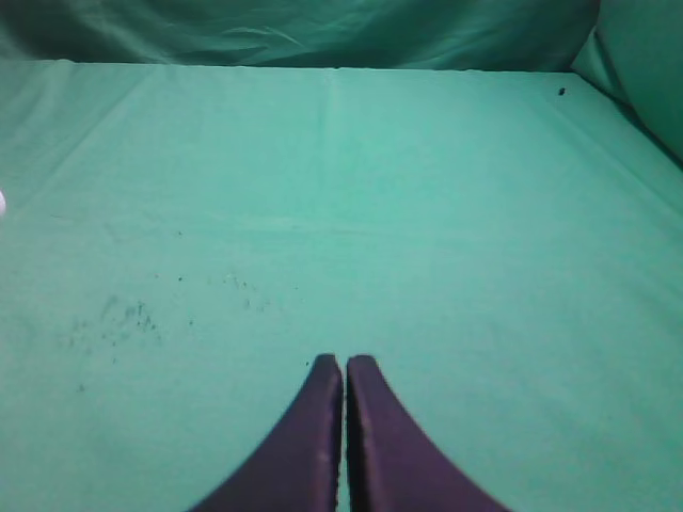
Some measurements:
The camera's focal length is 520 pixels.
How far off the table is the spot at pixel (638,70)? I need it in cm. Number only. 4.2
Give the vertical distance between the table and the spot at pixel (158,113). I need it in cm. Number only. 0.0
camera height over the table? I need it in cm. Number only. 23.6
